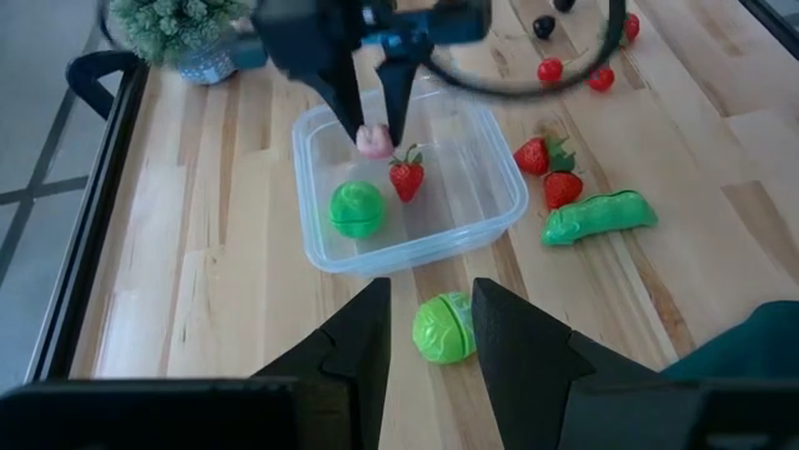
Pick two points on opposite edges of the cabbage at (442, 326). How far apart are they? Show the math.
Physical size ≈ 5.0 cm
Opposite edges: (439, 294), (446, 364)
Size in pixels = sqrt((446 - 439)^2 + (364 - 294)^2) = 70 px
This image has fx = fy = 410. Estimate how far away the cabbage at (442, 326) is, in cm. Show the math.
Depth = focal length * physical size / size in pixels = 410 * 5.0 / 70 = 29.3 cm
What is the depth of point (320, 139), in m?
0.414
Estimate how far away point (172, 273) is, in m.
0.396
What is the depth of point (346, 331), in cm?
7.3
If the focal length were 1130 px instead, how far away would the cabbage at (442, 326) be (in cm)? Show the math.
Depth = focal length * physical size / size in pixels = 1130 * 5.0 / 70 = 80.7 cm
